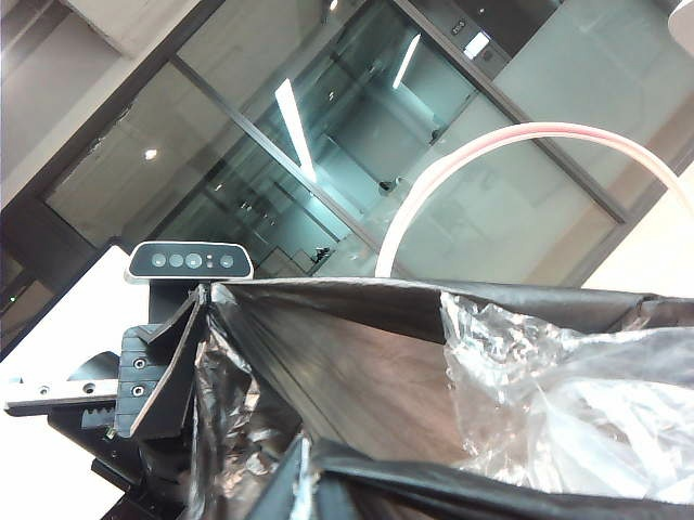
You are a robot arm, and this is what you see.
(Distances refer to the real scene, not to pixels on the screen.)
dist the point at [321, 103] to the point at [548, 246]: 1.71 meters
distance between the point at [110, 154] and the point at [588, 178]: 2.74 meters
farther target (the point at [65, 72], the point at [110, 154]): The point at [110, 154]
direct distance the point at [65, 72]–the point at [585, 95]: 2.74 meters
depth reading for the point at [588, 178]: 2.81 meters
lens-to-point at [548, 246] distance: 2.88 meters
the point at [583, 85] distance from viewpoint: 2.76 meters
